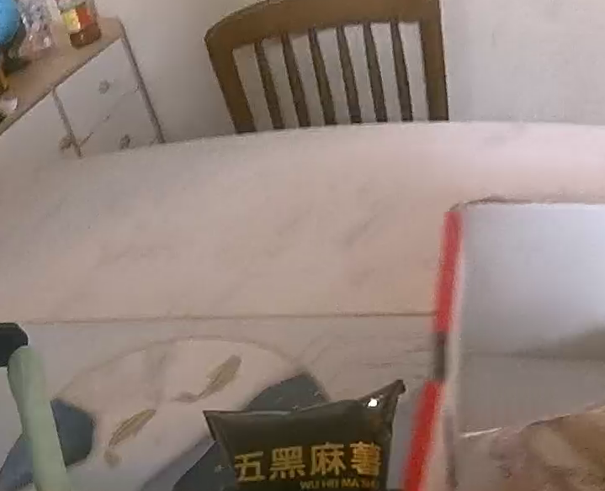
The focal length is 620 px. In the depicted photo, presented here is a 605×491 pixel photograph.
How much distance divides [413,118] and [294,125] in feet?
0.815

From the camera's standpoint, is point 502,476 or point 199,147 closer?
point 502,476

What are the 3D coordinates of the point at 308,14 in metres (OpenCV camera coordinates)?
(0.010, -0.453, 1.166)

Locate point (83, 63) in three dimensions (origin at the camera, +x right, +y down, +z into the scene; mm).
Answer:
(-442, -386, 1199)

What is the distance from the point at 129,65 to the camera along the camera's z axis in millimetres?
1360

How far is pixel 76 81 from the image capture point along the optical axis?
1174 mm

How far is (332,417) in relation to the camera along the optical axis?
0.465 feet

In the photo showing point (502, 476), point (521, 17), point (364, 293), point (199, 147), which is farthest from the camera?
point (521, 17)

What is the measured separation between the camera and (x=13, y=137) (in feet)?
3.280

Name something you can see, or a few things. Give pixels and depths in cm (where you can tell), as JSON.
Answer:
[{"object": "tube", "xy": [38, 426], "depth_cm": 18.7}, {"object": "glass mat", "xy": [161, 388]}, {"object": "side cabinet", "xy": [58, 97], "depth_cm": 112.4}]

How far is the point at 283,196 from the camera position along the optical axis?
23.10 inches

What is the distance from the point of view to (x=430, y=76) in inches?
47.20

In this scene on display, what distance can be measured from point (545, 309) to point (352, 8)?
949 mm

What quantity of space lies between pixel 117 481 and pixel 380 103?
1056 millimetres

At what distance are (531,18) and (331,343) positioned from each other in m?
0.990

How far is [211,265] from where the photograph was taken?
523 mm

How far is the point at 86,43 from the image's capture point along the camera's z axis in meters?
1.292

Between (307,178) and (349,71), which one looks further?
(349,71)
